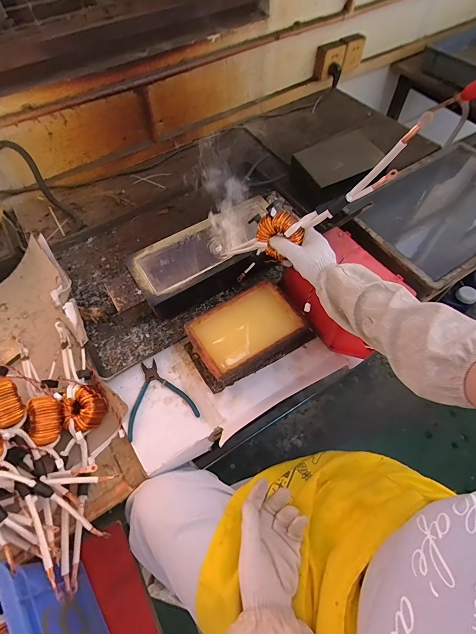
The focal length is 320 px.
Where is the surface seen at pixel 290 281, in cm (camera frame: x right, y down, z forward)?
(10.6, -7.1, 64.7)

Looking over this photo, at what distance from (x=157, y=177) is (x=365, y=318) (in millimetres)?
747

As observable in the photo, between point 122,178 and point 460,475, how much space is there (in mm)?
1497

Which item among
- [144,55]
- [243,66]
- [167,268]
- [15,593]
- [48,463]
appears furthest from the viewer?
[243,66]

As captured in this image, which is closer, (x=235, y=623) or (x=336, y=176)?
(x=235, y=623)

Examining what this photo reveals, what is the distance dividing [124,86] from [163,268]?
53.6 cm

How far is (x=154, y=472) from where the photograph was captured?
0.531 m

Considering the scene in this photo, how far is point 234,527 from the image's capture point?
462mm

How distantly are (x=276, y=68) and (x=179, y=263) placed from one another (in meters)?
0.827

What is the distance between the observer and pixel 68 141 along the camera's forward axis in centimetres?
84.4

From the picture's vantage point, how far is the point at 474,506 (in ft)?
0.775

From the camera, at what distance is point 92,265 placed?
2.473 feet

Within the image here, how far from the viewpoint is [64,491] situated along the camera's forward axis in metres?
0.502

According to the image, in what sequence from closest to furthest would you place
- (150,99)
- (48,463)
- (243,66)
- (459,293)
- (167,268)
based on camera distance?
1. (48,463)
2. (167,268)
3. (150,99)
4. (243,66)
5. (459,293)

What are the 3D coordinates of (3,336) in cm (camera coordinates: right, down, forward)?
(-49.7, 4.2, 67.7)

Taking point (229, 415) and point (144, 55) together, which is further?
point (144, 55)

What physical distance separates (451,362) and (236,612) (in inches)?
15.71

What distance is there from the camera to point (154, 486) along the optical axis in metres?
0.504

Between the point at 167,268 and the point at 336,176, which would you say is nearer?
the point at 167,268

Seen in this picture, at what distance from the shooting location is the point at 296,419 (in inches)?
50.47

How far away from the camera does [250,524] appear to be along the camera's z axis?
16.73 inches

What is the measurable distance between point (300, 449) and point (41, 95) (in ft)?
4.329

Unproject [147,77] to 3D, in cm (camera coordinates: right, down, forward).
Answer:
(-23.4, -61.8, 82.5)
